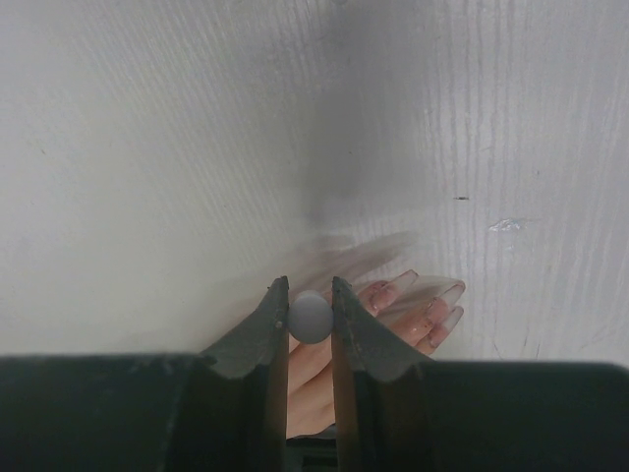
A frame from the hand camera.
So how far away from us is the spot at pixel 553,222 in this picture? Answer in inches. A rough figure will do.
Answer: 6 inches
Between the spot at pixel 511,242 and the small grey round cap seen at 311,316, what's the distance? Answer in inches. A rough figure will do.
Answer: 4 inches
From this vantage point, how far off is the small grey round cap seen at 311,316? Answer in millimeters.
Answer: 124 millimeters
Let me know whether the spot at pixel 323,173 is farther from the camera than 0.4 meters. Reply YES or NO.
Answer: NO
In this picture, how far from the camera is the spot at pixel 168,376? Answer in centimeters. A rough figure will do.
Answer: 3 centimeters
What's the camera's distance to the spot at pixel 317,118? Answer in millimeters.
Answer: 140 millimeters
